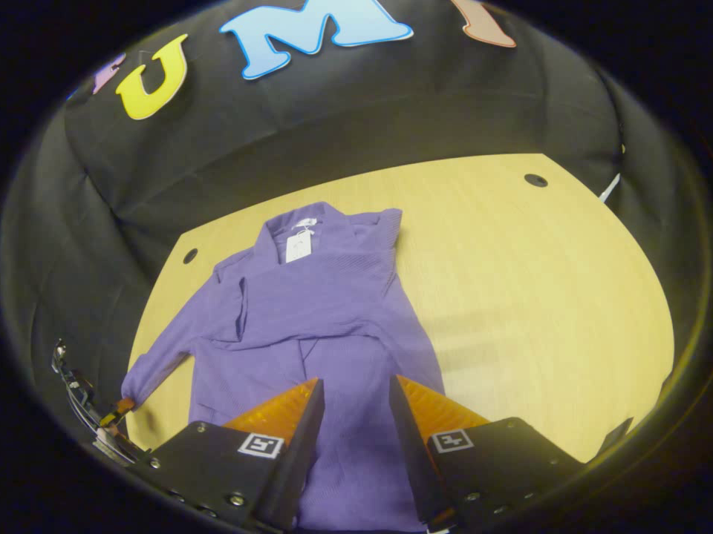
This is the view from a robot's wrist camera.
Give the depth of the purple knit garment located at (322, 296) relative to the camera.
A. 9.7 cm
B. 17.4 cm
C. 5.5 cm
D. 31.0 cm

D. 31.0 cm

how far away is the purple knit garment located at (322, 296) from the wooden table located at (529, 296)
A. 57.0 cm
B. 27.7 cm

B. 27.7 cm

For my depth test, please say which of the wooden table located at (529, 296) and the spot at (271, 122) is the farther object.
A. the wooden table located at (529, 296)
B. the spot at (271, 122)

B. the spot at (271, 122)

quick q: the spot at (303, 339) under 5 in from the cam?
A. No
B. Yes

A. No

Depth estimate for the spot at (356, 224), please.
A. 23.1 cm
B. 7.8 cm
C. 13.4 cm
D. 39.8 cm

D. 39.8 cm

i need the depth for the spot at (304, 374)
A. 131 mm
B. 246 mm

B. 246 mm

